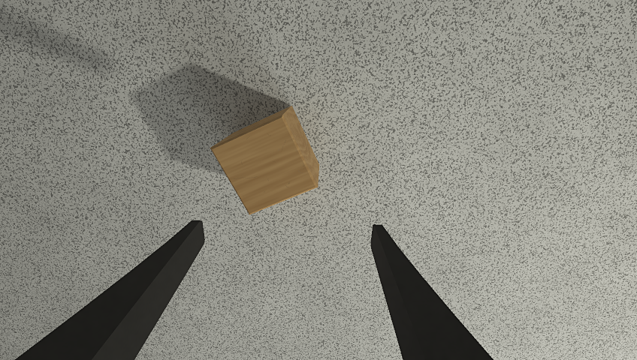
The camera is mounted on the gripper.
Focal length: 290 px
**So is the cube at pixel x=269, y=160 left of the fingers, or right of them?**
left

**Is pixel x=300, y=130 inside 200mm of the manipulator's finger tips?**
yep

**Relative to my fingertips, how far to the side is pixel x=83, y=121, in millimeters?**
171mm to the left or so.

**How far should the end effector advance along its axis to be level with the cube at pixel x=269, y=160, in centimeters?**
About 6.7cm along the axis.

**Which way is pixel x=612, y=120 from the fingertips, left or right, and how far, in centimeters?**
Roughly 23.4cm to the right for pixel x=612, y=120.

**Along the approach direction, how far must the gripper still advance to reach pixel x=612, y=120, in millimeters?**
110mm.

